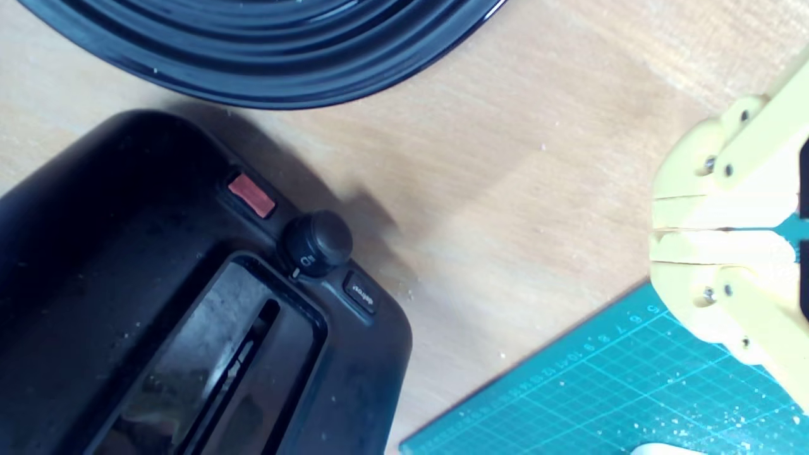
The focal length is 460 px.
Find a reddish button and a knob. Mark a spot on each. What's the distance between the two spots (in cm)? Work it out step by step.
Reddish button: pixel (251, 194), depth ~ 26.7 cm
Knob: pixel (316, 244), depth ~ 26.5 cm
Difference in the image plane ~ 4.6 cm
Depth difference = 26.7 - 26.5 = 0.2 cm
Distance = sqrt(difference in the image plane**2 + depth difference**2) = sqrt(4.6**2 + 0.2**2) = 4.6 cm
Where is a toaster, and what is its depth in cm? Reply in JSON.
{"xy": [94, 189], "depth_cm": 21.5}
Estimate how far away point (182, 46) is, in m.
0.25
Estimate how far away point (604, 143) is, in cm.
25.3
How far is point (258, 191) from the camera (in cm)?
27.1
